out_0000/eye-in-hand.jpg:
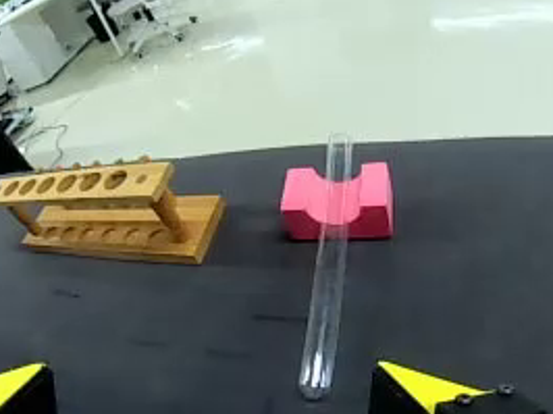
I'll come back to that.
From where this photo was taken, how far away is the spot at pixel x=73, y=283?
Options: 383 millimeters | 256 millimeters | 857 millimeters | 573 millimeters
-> 383 millimeters
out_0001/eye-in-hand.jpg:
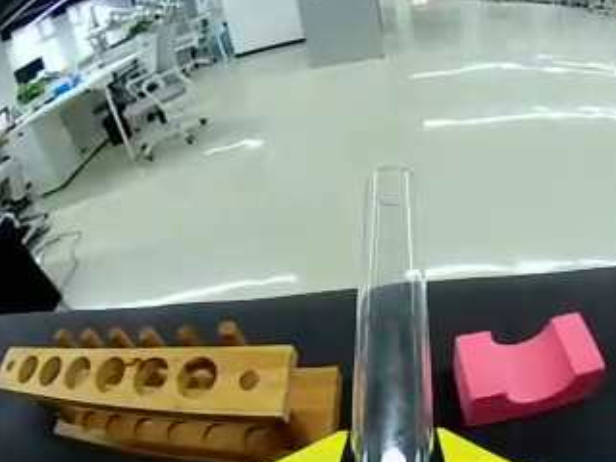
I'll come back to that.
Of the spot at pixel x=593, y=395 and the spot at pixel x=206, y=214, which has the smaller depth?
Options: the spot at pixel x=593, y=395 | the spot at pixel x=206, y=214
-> the spot at pixel x=593, y=395
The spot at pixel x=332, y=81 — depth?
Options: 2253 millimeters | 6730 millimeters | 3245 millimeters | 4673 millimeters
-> 3245 millimeters
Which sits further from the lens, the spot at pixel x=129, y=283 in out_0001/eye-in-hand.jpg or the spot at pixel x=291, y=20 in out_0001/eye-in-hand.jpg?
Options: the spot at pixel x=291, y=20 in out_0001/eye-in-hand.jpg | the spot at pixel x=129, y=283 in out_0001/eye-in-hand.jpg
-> the spot at pixel x=291, y=20 in out_0001/eye-in-hand.jpg
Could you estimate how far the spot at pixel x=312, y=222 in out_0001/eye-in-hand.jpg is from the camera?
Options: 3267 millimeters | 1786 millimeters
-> 1786 millimeters
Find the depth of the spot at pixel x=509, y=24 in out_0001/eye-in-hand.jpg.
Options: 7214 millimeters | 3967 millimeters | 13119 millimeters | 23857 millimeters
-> 3967 millimeters
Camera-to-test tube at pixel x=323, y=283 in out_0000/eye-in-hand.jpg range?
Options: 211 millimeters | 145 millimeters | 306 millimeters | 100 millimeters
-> 306 millimeters
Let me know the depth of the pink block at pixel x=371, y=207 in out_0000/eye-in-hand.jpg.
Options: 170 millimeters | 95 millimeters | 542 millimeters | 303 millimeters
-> 303 millimeters
